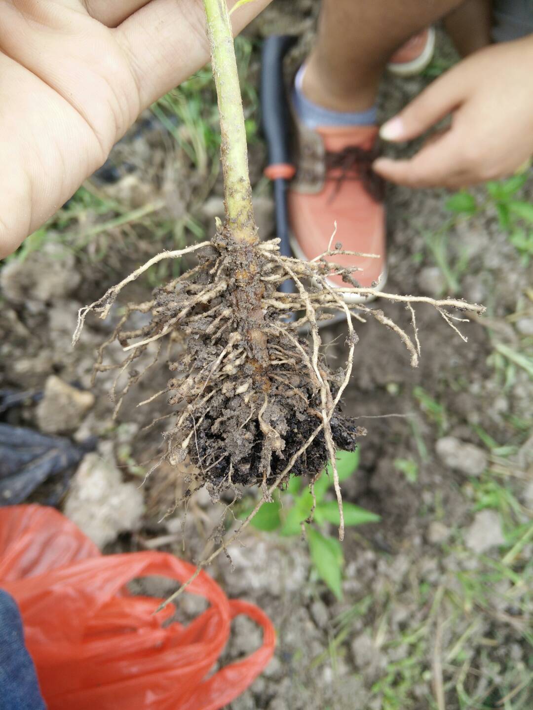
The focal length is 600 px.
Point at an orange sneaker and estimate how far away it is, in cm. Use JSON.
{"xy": [339, 202], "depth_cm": 64.8}
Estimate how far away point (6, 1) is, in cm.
42.0
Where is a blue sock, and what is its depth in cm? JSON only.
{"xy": [324, 114], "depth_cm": 64.2}
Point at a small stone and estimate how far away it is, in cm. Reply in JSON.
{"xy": [103, 500], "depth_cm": 54.1}
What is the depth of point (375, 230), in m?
0.64
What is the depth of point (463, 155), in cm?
52.2
